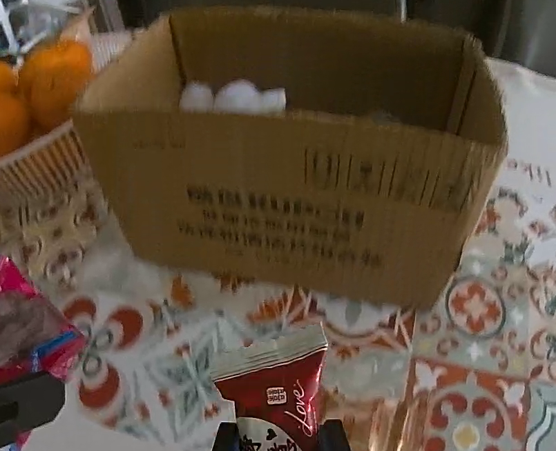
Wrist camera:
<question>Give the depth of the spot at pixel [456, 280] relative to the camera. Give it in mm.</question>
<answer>308 mm</answer>
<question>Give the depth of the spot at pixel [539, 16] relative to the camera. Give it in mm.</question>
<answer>533 mm</answer>
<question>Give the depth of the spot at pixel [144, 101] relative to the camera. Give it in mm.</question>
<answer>300 mm</answer>
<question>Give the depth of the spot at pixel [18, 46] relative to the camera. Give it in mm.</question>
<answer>1439 mm</answer>
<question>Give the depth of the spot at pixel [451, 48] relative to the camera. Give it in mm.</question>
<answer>274 mm</answer>
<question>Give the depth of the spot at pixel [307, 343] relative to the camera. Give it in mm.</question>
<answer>112 mm</answer>
